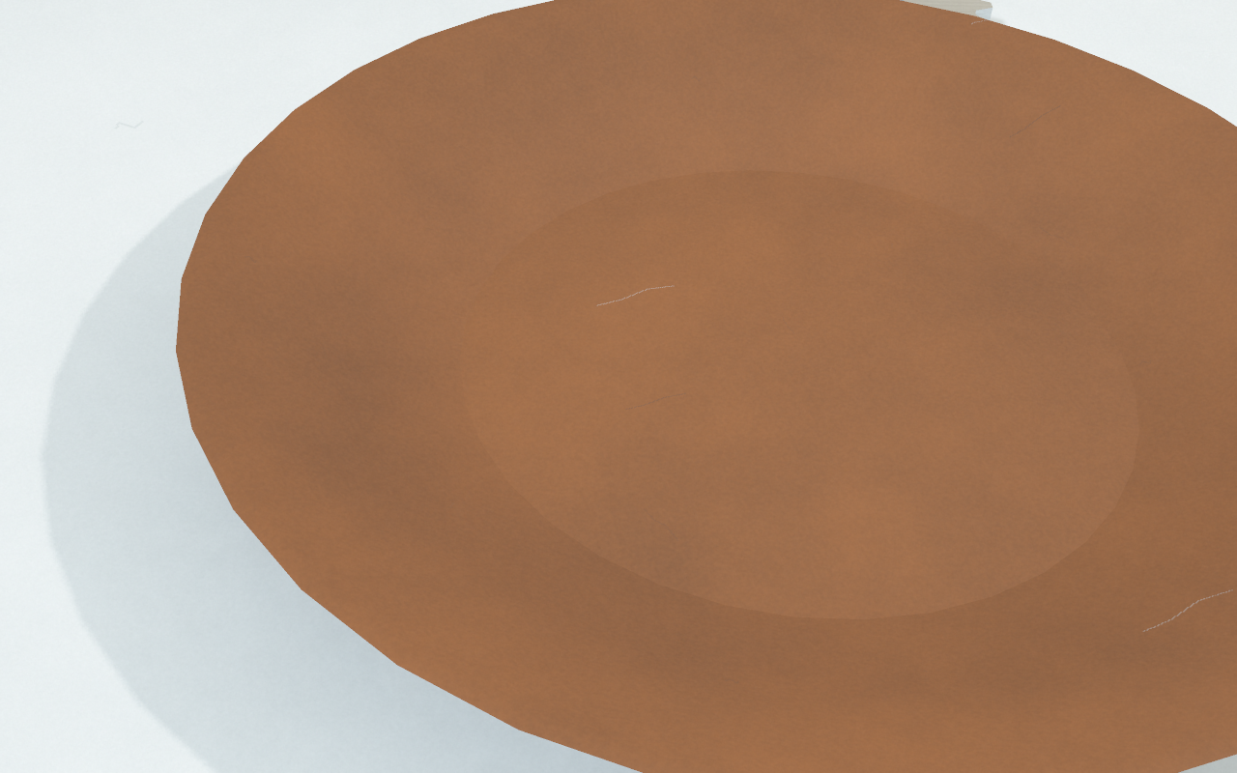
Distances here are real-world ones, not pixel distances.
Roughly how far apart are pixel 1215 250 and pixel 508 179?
0.138 m

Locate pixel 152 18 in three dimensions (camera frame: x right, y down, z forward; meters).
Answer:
(-0.112, -0.089, 0.360)

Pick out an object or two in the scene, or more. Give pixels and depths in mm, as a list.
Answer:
- plate [749, 385]: 264 mm

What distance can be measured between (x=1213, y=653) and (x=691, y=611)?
0.241 feet

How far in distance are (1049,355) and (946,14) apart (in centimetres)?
9.5

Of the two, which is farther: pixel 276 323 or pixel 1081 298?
pixel 1081 298

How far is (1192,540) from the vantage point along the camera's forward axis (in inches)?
9.21

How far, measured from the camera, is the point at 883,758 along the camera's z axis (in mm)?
188

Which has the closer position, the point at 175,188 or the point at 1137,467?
the point at 1137,467

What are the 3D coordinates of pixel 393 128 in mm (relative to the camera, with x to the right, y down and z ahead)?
(-44, -51, 296)

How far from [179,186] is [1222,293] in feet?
0.677

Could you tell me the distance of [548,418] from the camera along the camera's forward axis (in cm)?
25.5

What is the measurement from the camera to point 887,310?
0.282 metres

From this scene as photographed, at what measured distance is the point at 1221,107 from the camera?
352 mm

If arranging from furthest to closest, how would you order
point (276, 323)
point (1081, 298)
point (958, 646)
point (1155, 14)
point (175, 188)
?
point (1155, 14) > point (175, 188) > point (1081, 298) > point (276, 323) > point (958, 646)

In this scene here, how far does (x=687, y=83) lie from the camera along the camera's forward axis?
324 mm

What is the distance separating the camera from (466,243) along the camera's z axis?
11.32 inches

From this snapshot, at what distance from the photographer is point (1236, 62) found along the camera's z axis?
1.211ft
